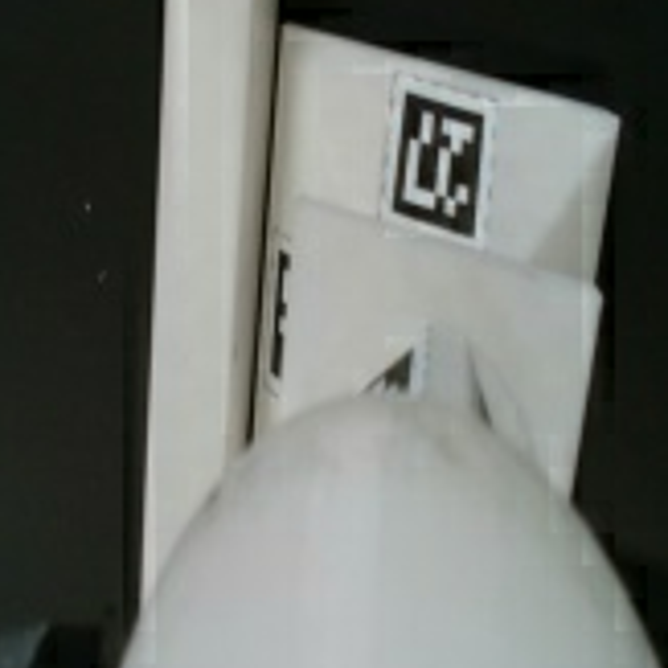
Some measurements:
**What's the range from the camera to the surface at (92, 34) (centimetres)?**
18.5 cm

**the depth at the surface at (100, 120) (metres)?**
0.188 m

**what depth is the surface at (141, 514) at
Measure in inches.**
8.2 in

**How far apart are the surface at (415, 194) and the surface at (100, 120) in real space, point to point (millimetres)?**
94 mm

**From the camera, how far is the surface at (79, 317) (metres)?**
0.199 m

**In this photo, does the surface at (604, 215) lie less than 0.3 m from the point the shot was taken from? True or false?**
True

